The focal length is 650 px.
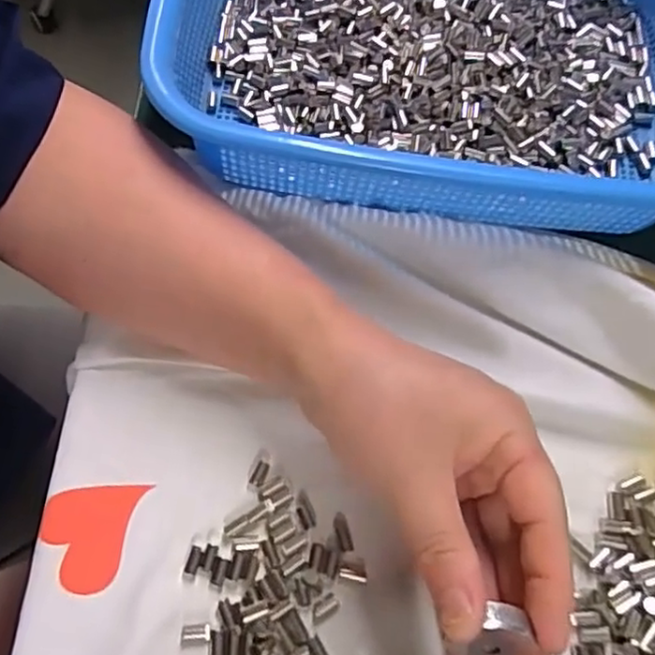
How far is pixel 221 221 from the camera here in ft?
0.911

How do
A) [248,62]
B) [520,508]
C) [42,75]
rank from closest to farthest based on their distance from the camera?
[520,508], [42,75], [248,62]

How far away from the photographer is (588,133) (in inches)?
14.03

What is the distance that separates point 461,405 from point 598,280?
9.2 cm

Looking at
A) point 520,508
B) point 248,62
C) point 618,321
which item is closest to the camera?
point 520,508

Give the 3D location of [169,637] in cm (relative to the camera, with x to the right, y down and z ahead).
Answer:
(-6.5, 12.2, 27.6)

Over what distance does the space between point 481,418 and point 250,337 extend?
0.301 feet

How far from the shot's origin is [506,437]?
0.245 m

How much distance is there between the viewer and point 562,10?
1.223 ft

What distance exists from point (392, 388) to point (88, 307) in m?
0.146

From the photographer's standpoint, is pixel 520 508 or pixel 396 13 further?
pixel 396 13

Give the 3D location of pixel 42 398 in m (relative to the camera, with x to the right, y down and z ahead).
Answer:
(-0.202, 0.048, 0.450)

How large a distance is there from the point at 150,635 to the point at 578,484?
0.190 m

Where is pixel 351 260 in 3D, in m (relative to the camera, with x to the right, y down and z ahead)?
(0.011, -0.034, 0.319)

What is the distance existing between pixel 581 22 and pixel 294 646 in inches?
14.08

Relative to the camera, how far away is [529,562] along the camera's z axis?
0.239 m

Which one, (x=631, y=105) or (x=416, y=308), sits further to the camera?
(x=631, y=105)

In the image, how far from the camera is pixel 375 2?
0.360 meters

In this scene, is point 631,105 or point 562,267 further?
point 631,105

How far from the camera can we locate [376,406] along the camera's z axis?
25.2cm

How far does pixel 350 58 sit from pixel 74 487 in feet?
0.853

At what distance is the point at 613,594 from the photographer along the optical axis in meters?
0.294

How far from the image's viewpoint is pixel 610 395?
0.311 metres
